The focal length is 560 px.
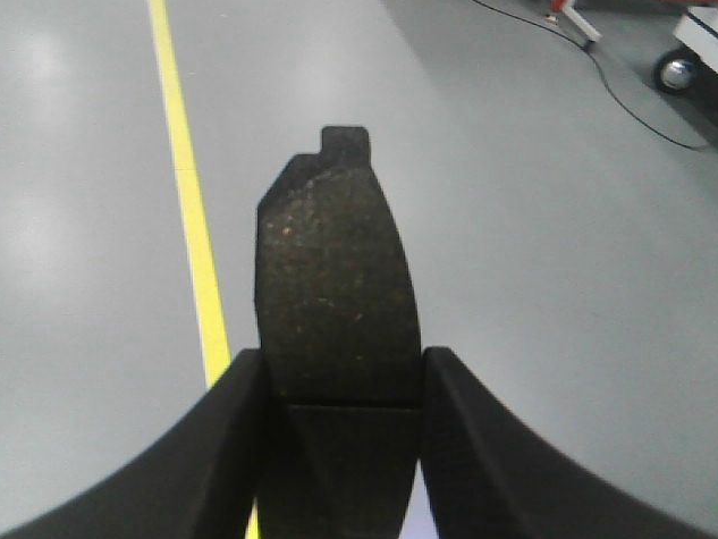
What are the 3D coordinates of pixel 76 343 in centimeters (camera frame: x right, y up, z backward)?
(-59.3, -15.4, -117.5)

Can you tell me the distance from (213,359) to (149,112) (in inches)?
34.95

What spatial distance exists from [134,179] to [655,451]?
144.8cm

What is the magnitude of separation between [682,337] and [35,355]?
158.6cm

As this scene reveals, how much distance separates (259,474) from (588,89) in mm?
2608

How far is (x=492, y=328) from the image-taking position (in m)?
1.437

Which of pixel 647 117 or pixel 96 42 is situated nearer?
pixel 96 42

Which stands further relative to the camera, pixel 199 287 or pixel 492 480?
pixel 199 287

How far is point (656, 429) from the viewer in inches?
53.17

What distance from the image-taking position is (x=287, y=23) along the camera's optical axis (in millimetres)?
2233

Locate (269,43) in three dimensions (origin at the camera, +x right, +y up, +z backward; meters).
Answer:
(-0.343, 0.864, -2.104)

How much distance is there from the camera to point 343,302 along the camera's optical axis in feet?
0.383

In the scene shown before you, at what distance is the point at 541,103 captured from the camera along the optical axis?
2.223m

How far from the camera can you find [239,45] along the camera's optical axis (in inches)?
80.61

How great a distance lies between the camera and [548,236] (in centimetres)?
171.3

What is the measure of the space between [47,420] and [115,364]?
0.512 feet

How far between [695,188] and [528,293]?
980mm

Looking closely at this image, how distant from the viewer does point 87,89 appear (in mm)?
1704

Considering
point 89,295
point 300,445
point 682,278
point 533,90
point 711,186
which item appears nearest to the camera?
point 300,445

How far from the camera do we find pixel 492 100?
216.7 cm

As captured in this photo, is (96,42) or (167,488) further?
(96,42)

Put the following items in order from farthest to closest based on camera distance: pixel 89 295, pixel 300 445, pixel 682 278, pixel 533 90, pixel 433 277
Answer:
1. pixel 533 90
2. pixel 682 278
3. pixel 433 277
4. pixel 89 295
5. pixel 300 445

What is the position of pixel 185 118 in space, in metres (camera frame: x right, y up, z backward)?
(-0.540, 0.469, -1.712)
